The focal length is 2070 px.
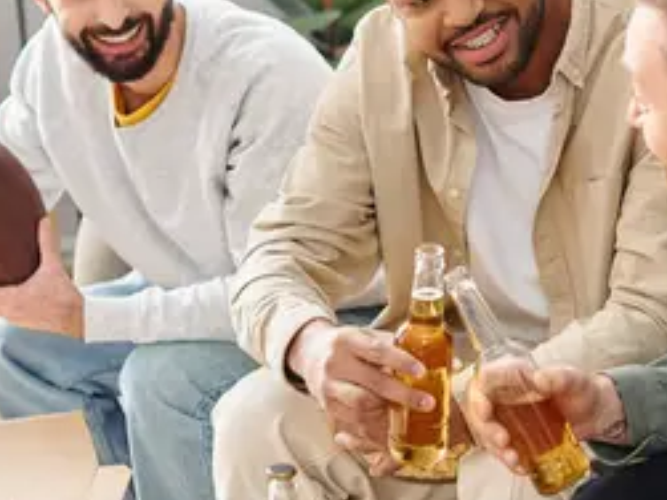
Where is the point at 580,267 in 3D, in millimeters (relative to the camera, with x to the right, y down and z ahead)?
(285, 20, 2378)

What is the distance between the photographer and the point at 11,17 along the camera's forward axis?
4269 millimetres

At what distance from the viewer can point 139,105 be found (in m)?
2.77

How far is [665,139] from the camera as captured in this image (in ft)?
5.97

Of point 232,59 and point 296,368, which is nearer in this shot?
point 296,368

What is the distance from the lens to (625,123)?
90.9 inches

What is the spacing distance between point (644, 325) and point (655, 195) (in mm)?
160

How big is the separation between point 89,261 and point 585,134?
93 cm

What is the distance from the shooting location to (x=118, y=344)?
111 inches

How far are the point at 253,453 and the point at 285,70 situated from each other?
59 cm

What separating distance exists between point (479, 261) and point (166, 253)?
21.1 inches

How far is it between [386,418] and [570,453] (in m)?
0.25

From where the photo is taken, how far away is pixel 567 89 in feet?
7.71

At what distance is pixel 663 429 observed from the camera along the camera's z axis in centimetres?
201

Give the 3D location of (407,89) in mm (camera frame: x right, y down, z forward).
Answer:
(87, -189, 2429)

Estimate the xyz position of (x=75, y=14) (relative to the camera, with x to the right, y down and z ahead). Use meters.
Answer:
(-0.33, -0.30, 2.68)

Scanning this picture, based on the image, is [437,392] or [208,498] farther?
[208,498]

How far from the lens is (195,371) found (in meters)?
2.60

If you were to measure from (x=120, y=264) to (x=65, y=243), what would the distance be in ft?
4.57

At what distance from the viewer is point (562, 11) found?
2.39 m

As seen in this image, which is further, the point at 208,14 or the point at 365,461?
the point at 208,14
